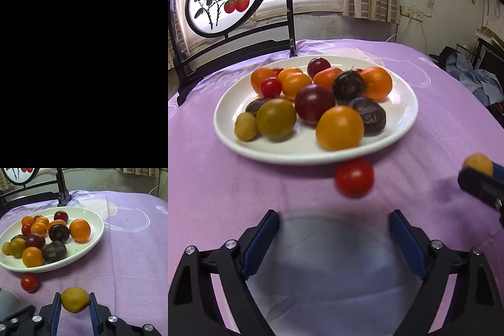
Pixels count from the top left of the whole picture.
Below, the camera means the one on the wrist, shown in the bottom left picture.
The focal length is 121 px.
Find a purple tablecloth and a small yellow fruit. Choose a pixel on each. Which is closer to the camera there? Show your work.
Purple tablecloth: at (153, 259), depth ~ 18.8 cm
Small yellow fruit: at (75, 299), depth ~ 10.7 cm
Depths: 10.7 < 18.8
Closer to the camera: small yellow fruit
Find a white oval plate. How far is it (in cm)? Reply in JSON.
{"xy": [94, 230], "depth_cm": 25.6}
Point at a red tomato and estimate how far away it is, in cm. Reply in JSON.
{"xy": [29, 282], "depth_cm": 17.3}
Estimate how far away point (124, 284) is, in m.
0.17
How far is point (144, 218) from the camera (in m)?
0.28
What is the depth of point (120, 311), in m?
0.14
